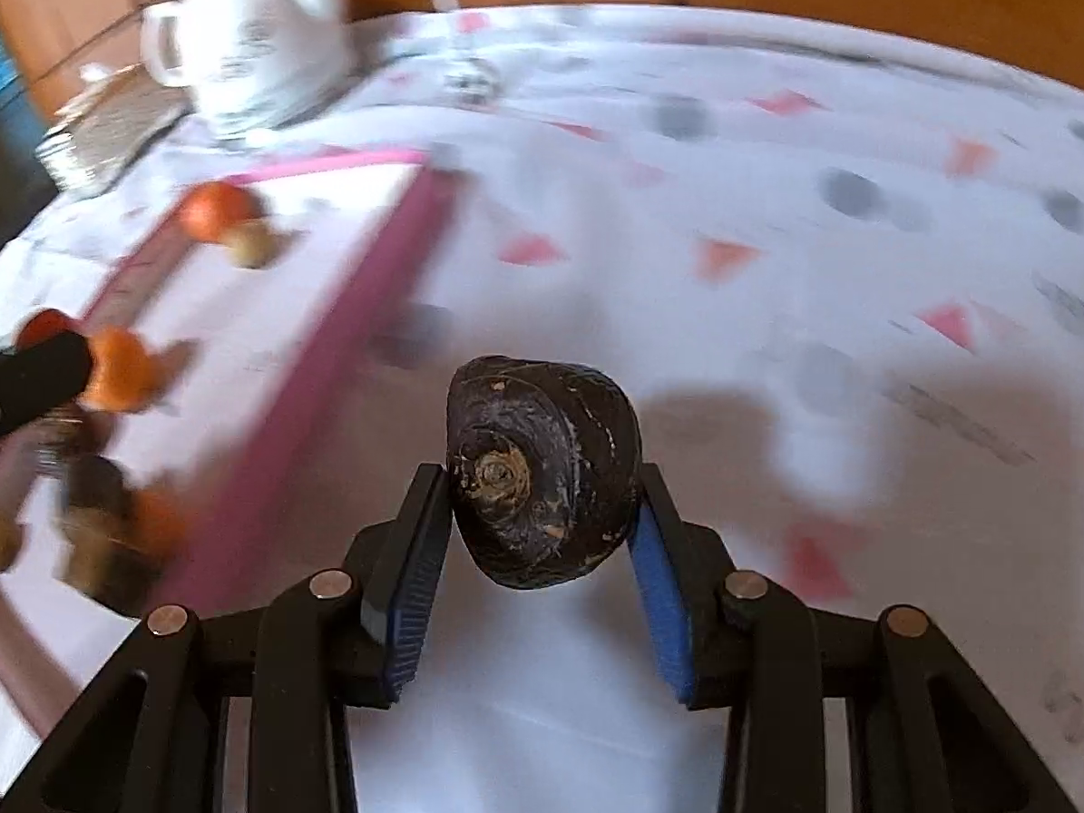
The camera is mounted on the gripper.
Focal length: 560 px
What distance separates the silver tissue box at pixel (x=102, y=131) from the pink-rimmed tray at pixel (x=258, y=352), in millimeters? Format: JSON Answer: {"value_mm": 493}
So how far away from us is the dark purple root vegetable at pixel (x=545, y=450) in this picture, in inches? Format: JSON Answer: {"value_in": 4}
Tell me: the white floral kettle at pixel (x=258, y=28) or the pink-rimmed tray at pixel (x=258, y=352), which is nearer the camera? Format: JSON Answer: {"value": "pink-rimmed tray"}
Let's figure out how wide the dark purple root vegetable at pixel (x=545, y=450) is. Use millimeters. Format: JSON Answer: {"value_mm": 38}
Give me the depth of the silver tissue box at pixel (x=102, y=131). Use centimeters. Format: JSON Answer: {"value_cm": 46}
